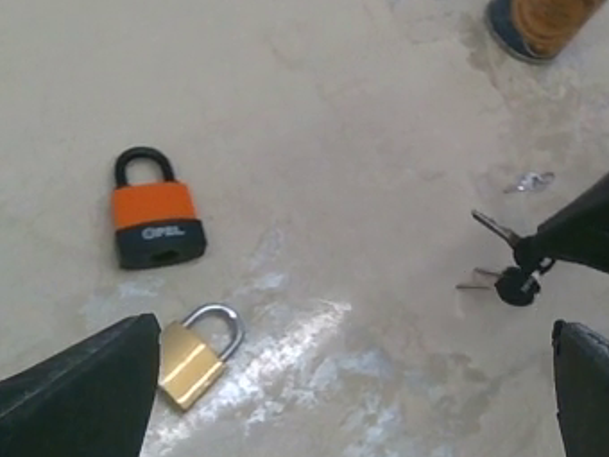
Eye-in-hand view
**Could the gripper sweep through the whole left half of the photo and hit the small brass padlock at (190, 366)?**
yes

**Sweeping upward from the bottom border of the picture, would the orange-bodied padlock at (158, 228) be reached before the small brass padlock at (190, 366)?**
no

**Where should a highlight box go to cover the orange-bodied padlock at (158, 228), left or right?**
left

